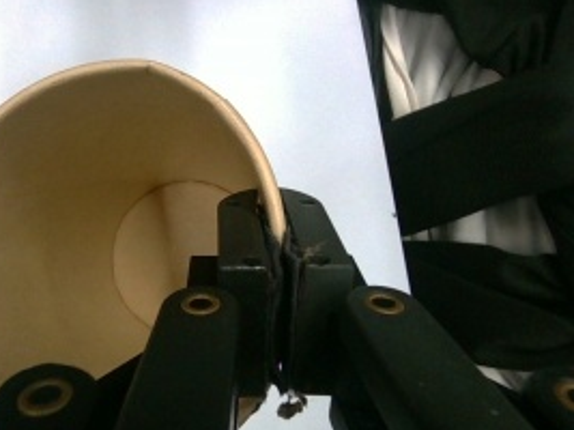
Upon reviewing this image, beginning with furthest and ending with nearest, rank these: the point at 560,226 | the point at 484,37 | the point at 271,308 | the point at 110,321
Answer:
the point at 484,37, the point at 560,226, the point at 110,321, the point at 271,308

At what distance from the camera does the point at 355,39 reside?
31.3cm

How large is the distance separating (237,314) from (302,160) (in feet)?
0.774

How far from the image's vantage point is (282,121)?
30.1 centimetres

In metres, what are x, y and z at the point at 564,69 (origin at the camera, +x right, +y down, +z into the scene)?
(0.144, -0.077, 0.267)

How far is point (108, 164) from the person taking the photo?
0.158m

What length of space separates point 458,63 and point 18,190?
30.3cm

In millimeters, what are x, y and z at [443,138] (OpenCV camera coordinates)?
(94, -47, 301)

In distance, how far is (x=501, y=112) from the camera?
280 millimetres

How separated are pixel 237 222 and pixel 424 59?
0.960 ft

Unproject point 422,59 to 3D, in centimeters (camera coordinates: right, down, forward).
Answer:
(9.3, -10.9, 34.3)

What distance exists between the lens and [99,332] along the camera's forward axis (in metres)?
0.165

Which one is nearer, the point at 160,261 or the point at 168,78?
the point at 168,78

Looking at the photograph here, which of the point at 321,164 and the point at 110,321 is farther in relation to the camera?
the point at 321,164

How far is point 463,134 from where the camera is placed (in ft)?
0.963

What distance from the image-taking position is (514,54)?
29.9cm

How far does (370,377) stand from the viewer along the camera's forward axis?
0.066 meters

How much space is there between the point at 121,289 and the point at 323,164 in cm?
15.8

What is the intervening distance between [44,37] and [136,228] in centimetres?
19.3

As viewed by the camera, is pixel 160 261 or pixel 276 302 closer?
pixel 276 302

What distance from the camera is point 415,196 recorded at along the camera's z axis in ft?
1.013

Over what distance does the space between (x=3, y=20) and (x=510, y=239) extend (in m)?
0.357

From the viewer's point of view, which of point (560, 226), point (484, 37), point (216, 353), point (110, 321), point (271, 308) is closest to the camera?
point (216, 353)
